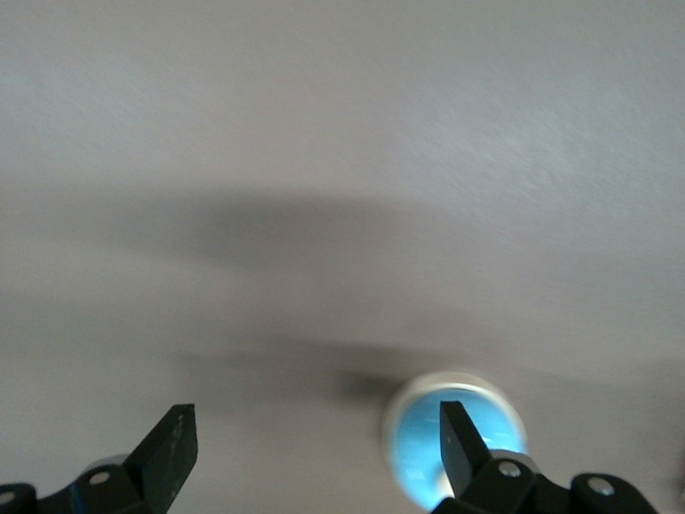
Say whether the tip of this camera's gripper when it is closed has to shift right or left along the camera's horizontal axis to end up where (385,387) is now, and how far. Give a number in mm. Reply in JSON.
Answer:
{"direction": "right", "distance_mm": 31}

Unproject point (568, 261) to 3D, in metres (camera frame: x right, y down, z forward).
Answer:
(0.102, 0.001, 0.187)

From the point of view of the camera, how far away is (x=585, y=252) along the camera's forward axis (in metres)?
0.186

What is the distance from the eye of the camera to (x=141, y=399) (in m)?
0.224

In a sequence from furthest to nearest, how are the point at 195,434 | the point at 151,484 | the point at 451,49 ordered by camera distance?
the point at 451,49 → the point at 195,434 → the point at 151,484

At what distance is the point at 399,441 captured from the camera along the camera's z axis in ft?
0.595

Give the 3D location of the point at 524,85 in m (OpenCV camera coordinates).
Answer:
(0.078, -0.075, 0.178)

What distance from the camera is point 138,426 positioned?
0.227 m

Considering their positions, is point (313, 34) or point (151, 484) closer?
point (151, 484)

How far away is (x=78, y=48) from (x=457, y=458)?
240 mm

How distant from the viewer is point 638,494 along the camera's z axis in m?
0.094

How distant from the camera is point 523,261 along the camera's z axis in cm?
18.9

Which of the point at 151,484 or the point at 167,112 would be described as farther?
the point at 167,112

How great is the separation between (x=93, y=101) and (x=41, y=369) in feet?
0.489

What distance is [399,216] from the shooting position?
193 mm

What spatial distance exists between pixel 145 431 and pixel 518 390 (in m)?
0.199

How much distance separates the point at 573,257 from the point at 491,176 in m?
0.052

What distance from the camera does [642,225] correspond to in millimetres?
181

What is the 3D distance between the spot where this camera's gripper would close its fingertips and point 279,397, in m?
0.057

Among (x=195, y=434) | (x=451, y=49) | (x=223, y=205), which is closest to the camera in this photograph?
(x=195, y=434)

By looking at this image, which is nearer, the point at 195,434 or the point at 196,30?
the point at 195,434

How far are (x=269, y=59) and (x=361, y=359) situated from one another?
0.487 feet

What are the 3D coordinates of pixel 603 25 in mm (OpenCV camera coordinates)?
(107, -97, 171)

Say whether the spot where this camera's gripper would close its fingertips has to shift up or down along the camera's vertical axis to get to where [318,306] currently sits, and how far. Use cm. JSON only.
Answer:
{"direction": "up", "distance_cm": 3.6}

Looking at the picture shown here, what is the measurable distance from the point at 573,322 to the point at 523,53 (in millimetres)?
122

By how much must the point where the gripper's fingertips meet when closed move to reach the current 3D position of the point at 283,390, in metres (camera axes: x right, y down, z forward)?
(-0.021, 0.008, 0.050)

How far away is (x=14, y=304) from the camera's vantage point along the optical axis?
223 millimetres
